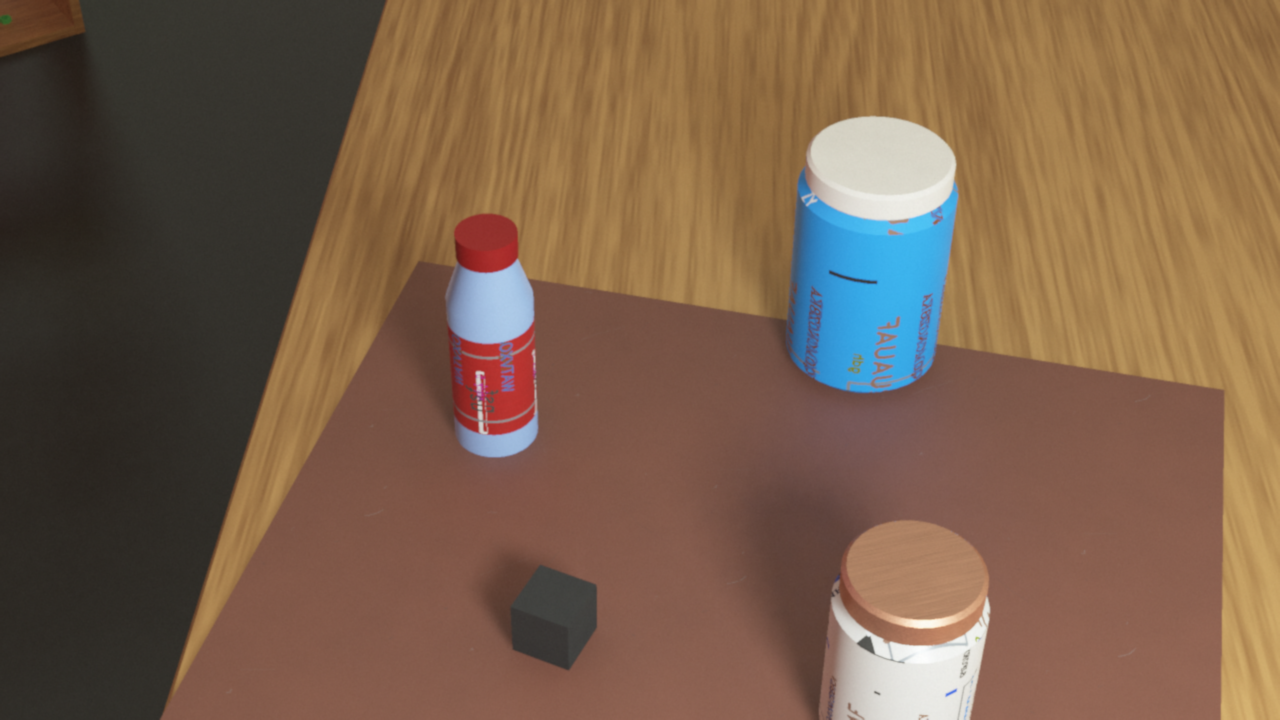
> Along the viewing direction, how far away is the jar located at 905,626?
73.0 centimetres, roughly.
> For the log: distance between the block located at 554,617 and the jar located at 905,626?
approx 16.9 centimetres
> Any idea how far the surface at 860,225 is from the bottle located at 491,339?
Around 18.8 centimetres.
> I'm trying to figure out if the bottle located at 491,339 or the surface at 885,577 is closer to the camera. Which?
That's the surface at 885,577.
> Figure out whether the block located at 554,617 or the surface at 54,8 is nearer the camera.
It looks like the block located at 554,617 is nearer.
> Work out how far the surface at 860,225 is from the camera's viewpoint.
The surface at 860,225 sits about 91.1 centimetres away.
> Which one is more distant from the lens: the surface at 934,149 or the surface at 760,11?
The surface at 760,11, I'd say.
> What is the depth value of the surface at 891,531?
Looks like 76.7 centimetres.
